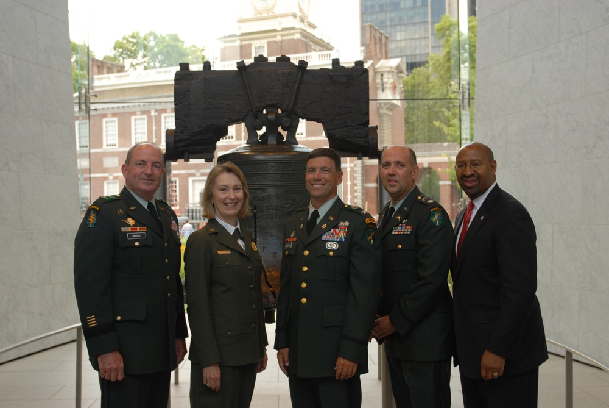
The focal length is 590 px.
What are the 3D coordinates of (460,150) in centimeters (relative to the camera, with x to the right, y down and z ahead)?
(73, -25, 277)

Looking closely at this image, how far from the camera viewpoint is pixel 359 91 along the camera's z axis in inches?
143

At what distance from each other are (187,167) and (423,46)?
38.6ft

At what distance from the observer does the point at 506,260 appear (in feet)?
8.38

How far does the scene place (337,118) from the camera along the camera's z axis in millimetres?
3613

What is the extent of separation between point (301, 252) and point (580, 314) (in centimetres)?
374

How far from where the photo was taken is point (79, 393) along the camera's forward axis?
3.60m

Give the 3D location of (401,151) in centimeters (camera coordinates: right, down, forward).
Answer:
(47, -25, 286)

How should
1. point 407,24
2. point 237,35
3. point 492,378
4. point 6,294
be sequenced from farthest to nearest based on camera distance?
1. point 407,24
2. point 237,35
3. point 6,294
4. point 492,378

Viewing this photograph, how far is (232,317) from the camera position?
2641 millimetres

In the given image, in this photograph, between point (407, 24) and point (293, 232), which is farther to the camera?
point (407, 24)

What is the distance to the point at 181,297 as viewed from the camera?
9.71 ft

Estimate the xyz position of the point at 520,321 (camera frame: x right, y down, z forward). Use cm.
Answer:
(93, 50, 253)

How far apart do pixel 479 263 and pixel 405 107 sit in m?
10.0

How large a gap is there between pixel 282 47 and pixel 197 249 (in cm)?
1369

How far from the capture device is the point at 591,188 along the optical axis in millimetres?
5234

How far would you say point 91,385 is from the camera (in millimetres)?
4895

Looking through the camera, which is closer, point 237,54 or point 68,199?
point 68,199

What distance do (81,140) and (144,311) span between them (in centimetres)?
711

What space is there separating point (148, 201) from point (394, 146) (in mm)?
1225

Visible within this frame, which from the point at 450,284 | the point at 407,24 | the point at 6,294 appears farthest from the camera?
the point at 407,24

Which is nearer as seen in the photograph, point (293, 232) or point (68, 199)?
point (293, 232)

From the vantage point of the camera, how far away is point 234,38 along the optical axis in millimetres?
14922
